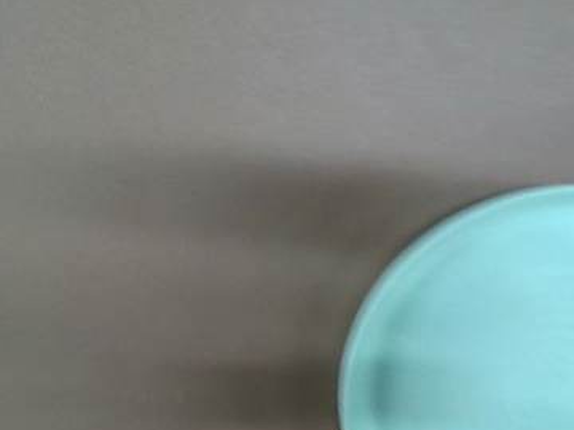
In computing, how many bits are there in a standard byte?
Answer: Eight bits
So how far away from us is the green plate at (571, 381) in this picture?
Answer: 10.0 inches
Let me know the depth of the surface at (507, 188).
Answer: 9.9 inches
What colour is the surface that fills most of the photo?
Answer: The surface is a greyish brown.
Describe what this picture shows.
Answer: It shows part of a round, mint-green plate or similar dish at the lower right, on a plain grey-brown surface with soft shadows.
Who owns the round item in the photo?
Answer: I can't tell from the photo who owns it.
